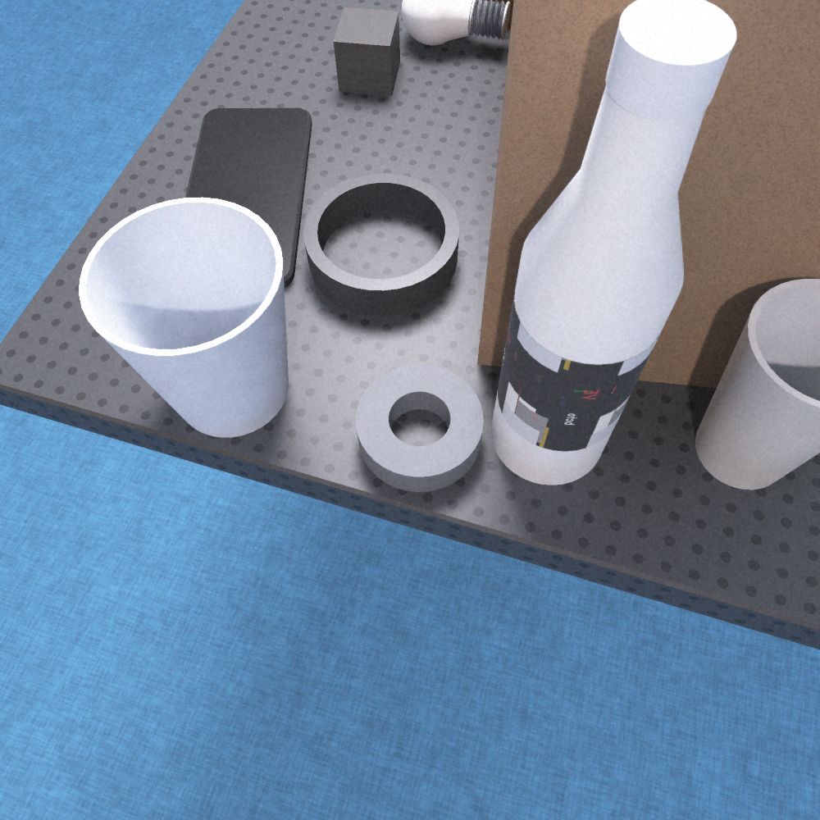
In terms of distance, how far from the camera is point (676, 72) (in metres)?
0.187

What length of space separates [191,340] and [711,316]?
272 mm

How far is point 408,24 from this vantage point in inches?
21.01

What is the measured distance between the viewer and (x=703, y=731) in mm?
1064

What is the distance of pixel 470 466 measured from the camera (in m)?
0.383

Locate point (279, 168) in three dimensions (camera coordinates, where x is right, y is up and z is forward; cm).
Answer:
(-8.6, 15.9, 48.3)

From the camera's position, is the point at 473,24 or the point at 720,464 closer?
the point at 720,464

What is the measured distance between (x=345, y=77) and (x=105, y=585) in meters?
0.951

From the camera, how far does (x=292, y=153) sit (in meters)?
0.490

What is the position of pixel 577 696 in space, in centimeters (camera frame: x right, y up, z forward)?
(24.9, -42.6, 108.9)

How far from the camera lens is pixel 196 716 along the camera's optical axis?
1084 mm

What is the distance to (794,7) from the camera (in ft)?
0.730

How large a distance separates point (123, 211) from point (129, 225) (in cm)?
15.6

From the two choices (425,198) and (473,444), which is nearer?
(473,444)

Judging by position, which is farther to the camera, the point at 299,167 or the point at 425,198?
the point at 299,167

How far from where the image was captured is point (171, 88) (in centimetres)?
177.7

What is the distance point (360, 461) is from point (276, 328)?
0.291ft

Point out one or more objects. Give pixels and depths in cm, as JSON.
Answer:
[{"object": "cube", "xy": [367, 51], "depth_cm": 50.1}]
